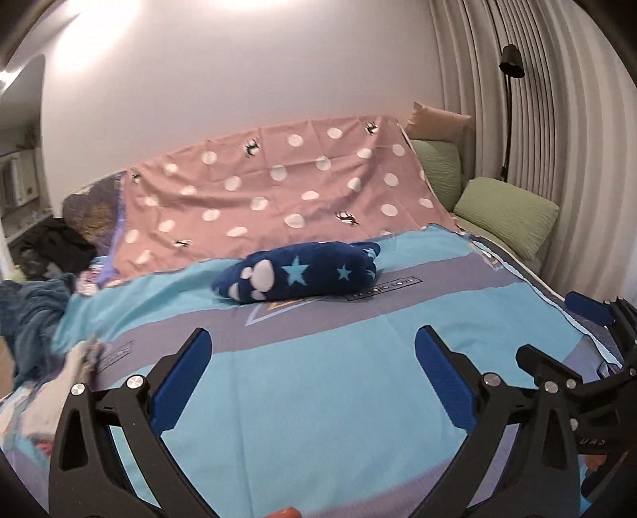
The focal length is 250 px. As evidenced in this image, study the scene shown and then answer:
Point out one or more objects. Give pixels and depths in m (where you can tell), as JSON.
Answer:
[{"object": "curtain", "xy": [557, 119]}, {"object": "black floor lamp", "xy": [511, 64]}, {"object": "tan pillow", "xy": [438, 119], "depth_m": 1.043}, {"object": "navy fleece garment", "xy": [296, 274], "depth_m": 0.483}, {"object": "pink polka-dot cloth", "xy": [278, 187], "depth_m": 0.957}]

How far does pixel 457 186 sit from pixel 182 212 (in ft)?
4.568

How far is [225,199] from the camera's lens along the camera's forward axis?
89.1 centimetres

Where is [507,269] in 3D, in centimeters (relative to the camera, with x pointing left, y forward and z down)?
(-57.6, 57.2, 3.1)

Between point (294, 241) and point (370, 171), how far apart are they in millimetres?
525

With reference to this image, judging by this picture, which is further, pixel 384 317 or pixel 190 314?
pixel 190 314

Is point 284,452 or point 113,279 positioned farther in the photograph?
point 113,279

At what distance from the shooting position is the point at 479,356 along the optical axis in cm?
28.8

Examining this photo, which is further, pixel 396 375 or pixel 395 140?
pixel 395 140

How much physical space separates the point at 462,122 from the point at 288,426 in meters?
1.537

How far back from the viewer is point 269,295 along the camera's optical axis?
0.496 meters

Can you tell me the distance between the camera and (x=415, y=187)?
3.417 ft

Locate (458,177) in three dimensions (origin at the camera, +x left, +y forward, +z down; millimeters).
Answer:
(-833, 1203, -481)

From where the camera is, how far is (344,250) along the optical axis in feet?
1.577

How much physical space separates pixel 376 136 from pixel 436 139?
0.402 meters

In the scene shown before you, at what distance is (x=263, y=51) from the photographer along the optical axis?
87.5cm

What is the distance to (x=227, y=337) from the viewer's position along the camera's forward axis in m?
0.386

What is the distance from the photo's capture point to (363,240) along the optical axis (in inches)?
31.67
